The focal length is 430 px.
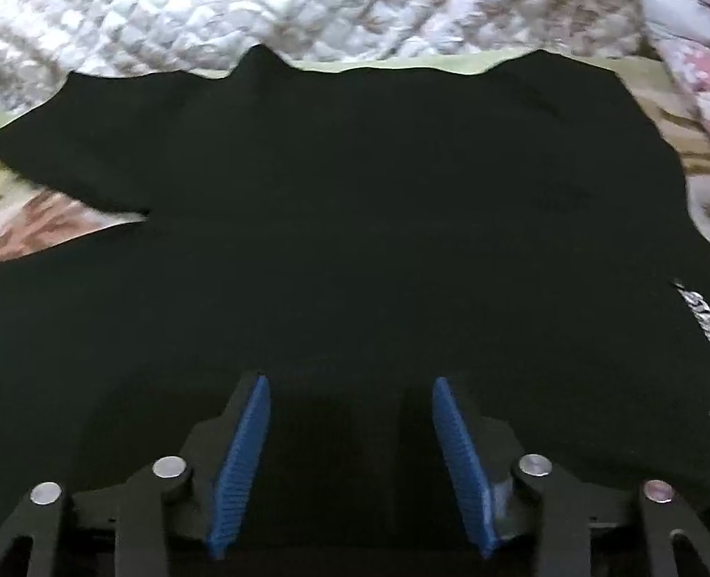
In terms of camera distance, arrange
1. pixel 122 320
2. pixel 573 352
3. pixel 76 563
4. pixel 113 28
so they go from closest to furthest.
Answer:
pixel 76 563 < pixel 573 352 < pixel 122 320 < pixel 113 28

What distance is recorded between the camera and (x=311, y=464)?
0.123 m

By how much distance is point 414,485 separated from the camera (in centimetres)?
11.5

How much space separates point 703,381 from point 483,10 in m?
0.395

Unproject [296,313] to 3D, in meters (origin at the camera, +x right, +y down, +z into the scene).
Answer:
(-0.022, 0.009, 0.162)

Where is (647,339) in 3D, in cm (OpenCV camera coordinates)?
(9.7, 1.8, 11.9)

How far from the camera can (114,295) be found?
18.2 cm

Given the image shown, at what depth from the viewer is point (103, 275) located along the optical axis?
0.193 m

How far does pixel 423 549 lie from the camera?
104mm

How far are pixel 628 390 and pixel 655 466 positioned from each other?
2.6cm

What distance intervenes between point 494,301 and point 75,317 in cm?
18.7

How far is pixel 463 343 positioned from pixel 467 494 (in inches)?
2.50

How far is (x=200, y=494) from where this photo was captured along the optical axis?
0.072m

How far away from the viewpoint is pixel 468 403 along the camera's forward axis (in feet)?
0.340

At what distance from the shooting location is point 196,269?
183 mm

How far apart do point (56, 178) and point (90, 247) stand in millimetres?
128

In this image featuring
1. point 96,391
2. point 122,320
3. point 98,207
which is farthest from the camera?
point 98,207

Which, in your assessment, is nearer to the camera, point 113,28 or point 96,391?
point 96,391

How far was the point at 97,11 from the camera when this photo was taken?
1.186 feet

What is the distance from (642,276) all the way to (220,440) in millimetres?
151

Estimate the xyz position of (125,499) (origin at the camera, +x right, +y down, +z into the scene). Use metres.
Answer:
(-0.042, 0.040, 0.065)

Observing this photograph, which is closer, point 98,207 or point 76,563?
point 76,563

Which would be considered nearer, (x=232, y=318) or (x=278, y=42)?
(x=232, y=318)
